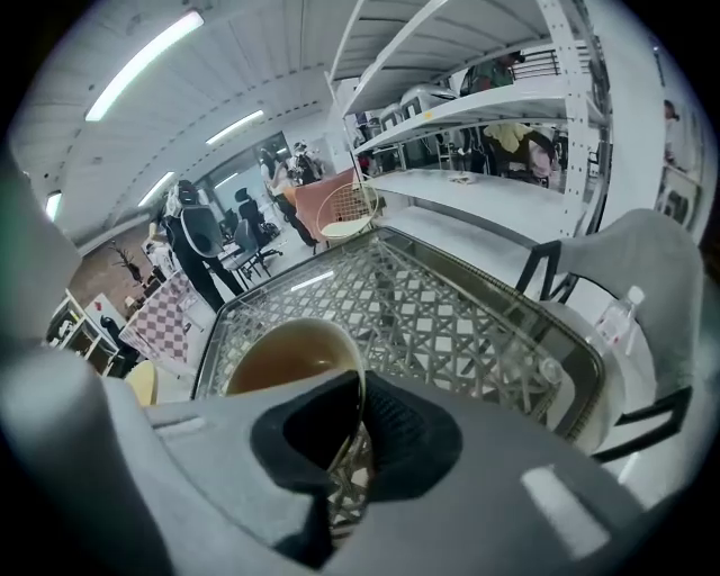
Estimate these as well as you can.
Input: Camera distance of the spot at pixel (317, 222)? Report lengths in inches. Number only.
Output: 52.6
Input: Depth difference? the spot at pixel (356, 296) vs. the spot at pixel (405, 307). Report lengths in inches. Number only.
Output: 2.3
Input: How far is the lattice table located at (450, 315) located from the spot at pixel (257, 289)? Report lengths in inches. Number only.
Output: 20.5
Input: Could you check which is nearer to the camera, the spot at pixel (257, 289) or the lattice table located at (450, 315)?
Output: lattice table located at (450, 315)
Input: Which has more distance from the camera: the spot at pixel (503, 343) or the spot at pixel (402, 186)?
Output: spot at pixel (402, 186)
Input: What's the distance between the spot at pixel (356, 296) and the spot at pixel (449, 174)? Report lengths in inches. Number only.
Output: 52.5
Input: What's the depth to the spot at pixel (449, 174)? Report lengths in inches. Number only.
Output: 41.9
